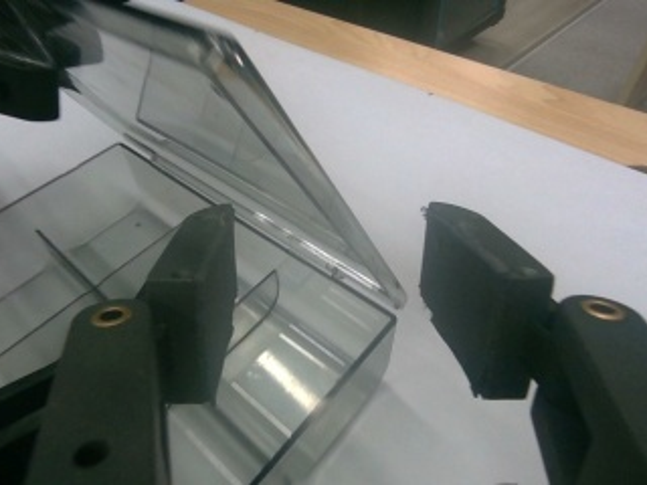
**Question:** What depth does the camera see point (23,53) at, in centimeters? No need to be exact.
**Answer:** 19

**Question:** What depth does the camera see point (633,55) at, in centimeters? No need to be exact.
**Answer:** 170

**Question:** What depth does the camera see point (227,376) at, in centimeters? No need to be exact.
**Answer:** 19

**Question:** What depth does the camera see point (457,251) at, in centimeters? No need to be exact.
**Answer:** 8

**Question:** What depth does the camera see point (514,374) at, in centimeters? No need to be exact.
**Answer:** 8

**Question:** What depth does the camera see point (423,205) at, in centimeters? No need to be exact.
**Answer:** 26

